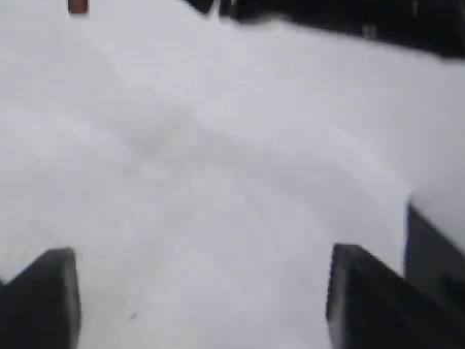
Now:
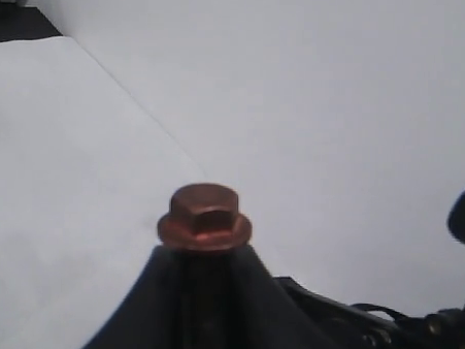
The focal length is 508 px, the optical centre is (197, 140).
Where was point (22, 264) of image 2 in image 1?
[93, 130]
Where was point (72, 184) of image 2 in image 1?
[128, 54]
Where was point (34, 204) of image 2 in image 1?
[95, 73]
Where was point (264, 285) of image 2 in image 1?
on the gripper
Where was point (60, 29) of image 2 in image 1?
out of view
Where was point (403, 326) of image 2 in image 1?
moved
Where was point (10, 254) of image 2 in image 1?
[81, 120]
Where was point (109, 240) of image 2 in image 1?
[172, 108]
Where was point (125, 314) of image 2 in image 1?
on the gripper
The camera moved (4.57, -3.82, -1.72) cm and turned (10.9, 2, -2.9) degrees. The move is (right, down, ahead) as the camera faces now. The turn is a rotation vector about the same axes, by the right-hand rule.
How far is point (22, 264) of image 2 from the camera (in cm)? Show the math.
Match in image 1: (93, 130)
Lens distortion: small
Without the rotation = (93, 130) rotated by (-10.9, -2, 2.9) degrees = (71, 222)
Shift in x = 71 − 22 = 49 px
Pixels from centre = 71 − 197 = -126 px
Depth = (focal length × move right − pixels from centre × move ahead) / shift = (508 × 4.57 − (-126) × (-1.72)) / 49 = (2321.56 − 216.72) / 49 = 2104.84 / 49 = 43.0 cm
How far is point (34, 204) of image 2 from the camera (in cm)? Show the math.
Match in image 1: (95, 73)
Lens distortion: small
Without the rotation = (95, 73) rotated by (-10.9, -2, 2.9) degrees = (78, 164)
Shift in x = 78 − 34 = 44 px
Pixels from centre = 78 − 197 = -119 px
Depth = (focal length × move right − pixels from centre × move ahead) / shift = (508 × 4.57 − (-119) × (-1.72)) / 44 = (2321.56 − 204.68) / 44 = 2116.88 / 44 = 48.1 cm
